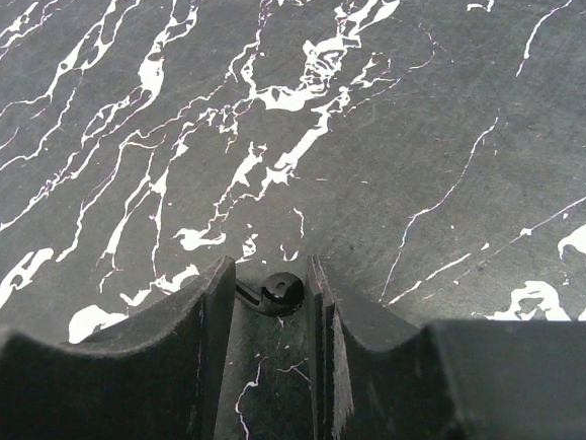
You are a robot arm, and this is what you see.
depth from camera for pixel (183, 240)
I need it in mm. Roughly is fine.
About 173 mm
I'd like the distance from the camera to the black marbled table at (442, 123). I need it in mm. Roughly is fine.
About 166 mm
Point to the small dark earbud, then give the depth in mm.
(281, 293), 148 mm
